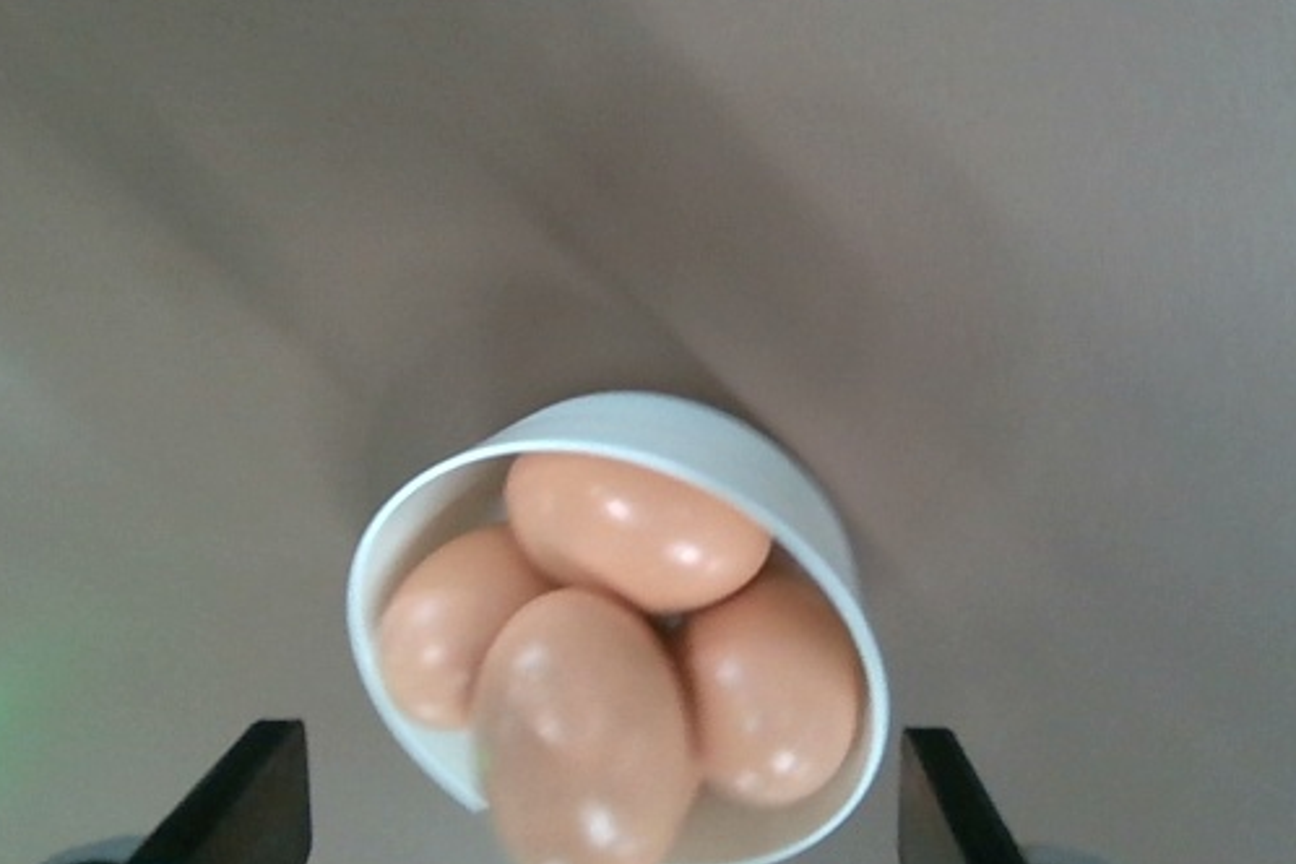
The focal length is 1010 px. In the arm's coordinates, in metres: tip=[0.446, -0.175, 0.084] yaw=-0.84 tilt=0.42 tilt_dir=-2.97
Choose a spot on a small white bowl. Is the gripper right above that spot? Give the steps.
Small white bowl: at (810, 532)
Where the gripper would land: (677, 574)
Offset right in the image ≈ 0.025 m
Offset up in the image ≈ 0.006 m
Image right, in the arm's axes = (cos(yaw), sin(yaw)) = (cos(-0.84), sin(-0.84)) = (0.667, -0.745)
Image up, in the arm's axes = (-sin(yaw), cos(yaw)) = (0.745, 0.667)
Move = offset right × image right + offset up × image up = 0.025 × (0.667, -0.745) + 0.006 × (0.745, 0.667) = (0.021, -0.015) m
New position = tip + move = (0.446, -0.175) + (0.021, -0.015) = (0.467, -0.190) m
Length of the move = √(0.021² + (-0.015)²) = 0.026 m
Lined up (within 0.02 m)? 0.026 ≥ 0.02, so no
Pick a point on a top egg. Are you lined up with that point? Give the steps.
Top egg: at (584, 742)
Where the gripper would land: (677, 574)
Offset right in the image ≈ -0.012 m
Offset up in the image ≈ -0.023 m
Image right, in the arm's axes = (cos(yaw), sin(yaw)) = (cos(-0.84), sin(-0.84)) = (0.667, -0.745)
Image up, in the arm's axes = (-sin(yaw), cos(yaw)) = (0.745, 0.667)
Move = offset right × image right + offset up × image up = -0.012 × (0.667, -0.745) + (-0.023) × (0.745, 0.667) = (-0.025, -0.006) m
New position = tip + move = (0.446, -0.175) + (-0.025, -0.006) = (0.421, -0.181) m
Length of the move = √((-0.025)² + (-0.006)²) = 0.026 m
Lined up (within 0.02 m)? 0.026 ≥ 0.02, so no
